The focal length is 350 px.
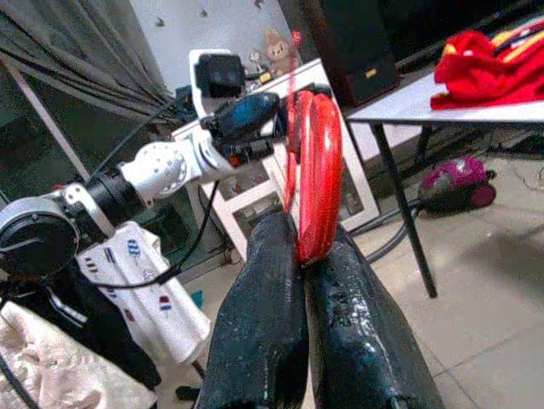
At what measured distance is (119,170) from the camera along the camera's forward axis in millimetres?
363

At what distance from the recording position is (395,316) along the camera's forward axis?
6.1 centimetres

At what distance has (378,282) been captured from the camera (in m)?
0.067

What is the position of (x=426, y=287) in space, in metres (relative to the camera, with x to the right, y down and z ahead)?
(0.531, 0.286, 1.182)

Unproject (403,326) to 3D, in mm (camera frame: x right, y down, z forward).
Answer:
(23, 22, 61)

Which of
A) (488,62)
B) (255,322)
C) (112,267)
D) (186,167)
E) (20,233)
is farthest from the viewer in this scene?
(112,267)

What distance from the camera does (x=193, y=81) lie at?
342 mm

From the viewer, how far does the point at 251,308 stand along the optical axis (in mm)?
61

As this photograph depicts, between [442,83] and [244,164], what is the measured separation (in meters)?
0.585

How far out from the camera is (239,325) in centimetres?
6.0

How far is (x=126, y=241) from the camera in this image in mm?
924

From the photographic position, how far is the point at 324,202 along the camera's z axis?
6.3 cm

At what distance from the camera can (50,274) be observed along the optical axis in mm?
318

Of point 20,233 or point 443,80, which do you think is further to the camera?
point 443,80

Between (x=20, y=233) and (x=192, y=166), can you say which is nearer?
(x=20, y=233)

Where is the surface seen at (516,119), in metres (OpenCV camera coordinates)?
(0.392, -0.137, 0.548)

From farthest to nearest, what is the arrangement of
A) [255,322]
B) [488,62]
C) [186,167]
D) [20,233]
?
1. [488,62]
2. [186,167]
3. [20,233]
4. [255,322]

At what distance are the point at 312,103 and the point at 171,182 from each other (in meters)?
0.334

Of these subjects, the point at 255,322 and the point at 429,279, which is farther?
the point at 429,279

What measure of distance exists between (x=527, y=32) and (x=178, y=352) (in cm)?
111.1

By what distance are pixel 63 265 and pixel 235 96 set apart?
0.767 feet

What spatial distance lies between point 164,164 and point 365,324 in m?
0.348

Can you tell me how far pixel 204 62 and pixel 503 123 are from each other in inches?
20.35
